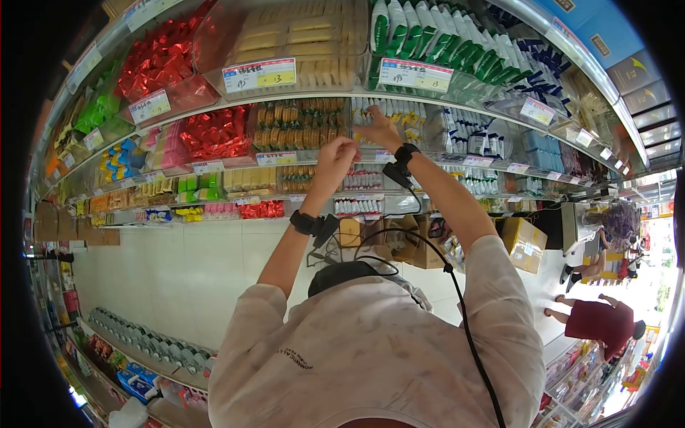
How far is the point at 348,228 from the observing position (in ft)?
4.087

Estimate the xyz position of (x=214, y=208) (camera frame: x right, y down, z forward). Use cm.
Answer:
(-76.8, -5.6, 99.0)

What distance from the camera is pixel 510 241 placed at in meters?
1.138

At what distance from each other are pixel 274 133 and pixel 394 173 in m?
0.306

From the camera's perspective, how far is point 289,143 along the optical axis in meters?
0.502

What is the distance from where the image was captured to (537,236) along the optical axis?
3.797 ft

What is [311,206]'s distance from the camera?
39.9 cm

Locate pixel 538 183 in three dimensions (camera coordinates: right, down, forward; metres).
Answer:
(1.104, -0.215, 0.987)

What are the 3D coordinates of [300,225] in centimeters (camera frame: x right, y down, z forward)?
(-10.5, 1.2, 39.6)

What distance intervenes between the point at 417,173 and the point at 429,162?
1.33 inches

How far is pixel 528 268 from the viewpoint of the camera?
1162 millimetres

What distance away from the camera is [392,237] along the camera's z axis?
4.595 feet

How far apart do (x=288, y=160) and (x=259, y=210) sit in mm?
590

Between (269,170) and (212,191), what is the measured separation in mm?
253

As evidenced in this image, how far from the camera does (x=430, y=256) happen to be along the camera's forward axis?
1156mm

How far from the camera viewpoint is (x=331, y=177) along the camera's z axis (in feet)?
1.307

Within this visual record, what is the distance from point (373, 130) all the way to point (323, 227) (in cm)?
25.0
